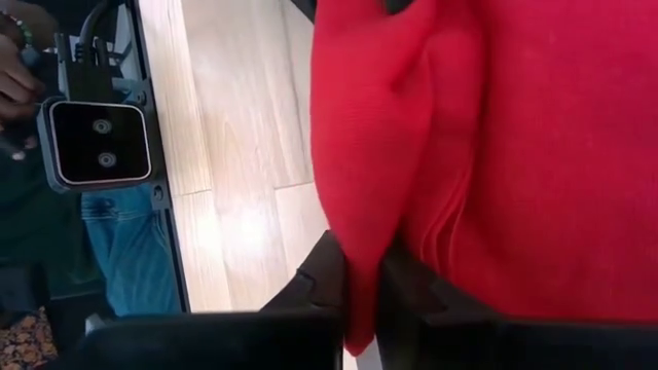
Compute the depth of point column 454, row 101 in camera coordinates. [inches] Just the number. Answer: 3.5
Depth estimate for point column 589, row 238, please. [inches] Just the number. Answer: 3.3
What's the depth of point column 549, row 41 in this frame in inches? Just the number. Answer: 3.2
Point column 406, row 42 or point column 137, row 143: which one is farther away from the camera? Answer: point column 137, row 143
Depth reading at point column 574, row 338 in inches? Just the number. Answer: 1.4
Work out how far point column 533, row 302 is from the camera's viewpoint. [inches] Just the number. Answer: 3.6
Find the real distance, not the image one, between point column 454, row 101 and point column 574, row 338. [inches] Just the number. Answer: 2.7
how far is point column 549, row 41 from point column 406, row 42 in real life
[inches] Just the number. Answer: 1.4
